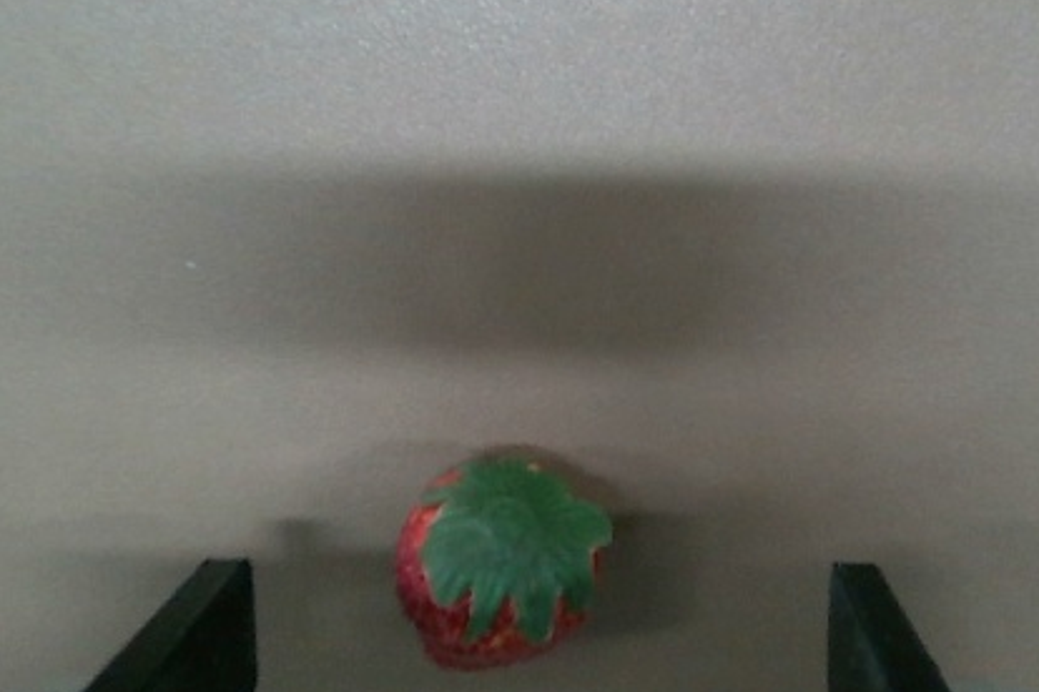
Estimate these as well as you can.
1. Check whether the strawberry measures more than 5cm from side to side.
No.
